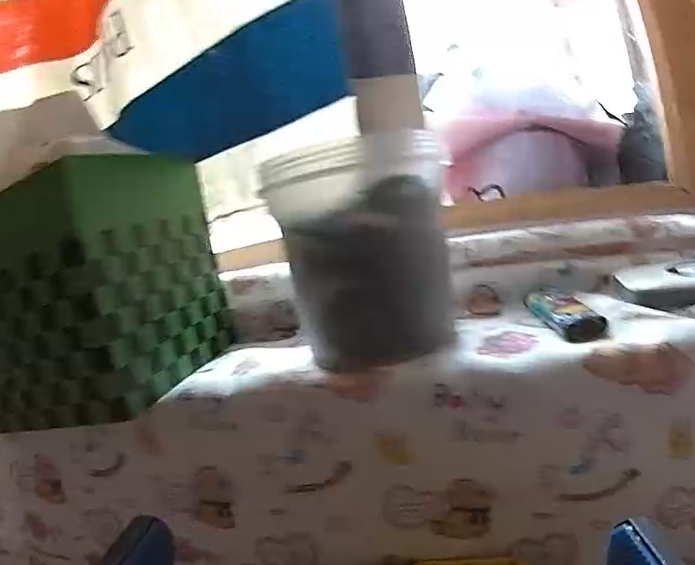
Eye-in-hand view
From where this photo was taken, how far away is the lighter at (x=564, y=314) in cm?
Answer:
22.8cm
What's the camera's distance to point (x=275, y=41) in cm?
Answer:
25.4cm
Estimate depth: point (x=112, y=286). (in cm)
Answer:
23.4cm
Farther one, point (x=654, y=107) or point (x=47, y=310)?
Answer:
Point (x=654, y=107)
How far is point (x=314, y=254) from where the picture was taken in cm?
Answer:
23.9cm
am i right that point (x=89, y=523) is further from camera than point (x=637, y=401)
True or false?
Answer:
True
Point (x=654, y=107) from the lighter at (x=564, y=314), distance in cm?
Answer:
23.1cm
